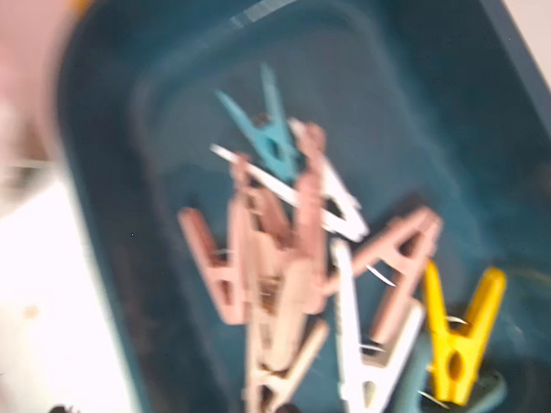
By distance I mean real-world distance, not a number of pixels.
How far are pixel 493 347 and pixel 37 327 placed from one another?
24.0 cm

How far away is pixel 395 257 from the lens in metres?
0.20

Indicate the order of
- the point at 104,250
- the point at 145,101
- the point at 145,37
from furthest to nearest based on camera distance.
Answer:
the point at 145,101 > the point at 145,37 > the point at 104,250

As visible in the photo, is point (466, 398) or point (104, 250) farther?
point (466, 398)

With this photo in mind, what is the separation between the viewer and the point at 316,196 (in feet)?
0.68

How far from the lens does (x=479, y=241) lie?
0.21 m

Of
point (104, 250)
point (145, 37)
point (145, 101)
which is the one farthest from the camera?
point (145, 101)

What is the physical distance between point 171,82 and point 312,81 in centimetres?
7.6

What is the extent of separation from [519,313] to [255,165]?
127 millimetres

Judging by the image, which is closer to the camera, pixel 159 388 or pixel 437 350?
pixel 159 388

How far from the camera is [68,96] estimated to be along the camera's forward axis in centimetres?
16.6

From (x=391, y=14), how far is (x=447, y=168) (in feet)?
0.23

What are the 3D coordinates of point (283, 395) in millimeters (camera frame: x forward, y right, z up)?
(204, 1, -84)

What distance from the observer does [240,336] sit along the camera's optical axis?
217 mm

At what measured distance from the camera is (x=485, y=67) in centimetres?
17.0

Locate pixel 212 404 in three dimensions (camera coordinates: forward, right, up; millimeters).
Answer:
(204, -33, -92)

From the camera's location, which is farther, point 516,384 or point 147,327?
point 516,384

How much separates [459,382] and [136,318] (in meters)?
0.14

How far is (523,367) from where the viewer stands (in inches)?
8.07

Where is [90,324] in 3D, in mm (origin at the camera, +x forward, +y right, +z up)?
(228, -112, -67)

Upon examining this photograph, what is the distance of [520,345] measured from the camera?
20.6 centimetres

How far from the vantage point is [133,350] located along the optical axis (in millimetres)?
166

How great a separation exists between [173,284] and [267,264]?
51 mm
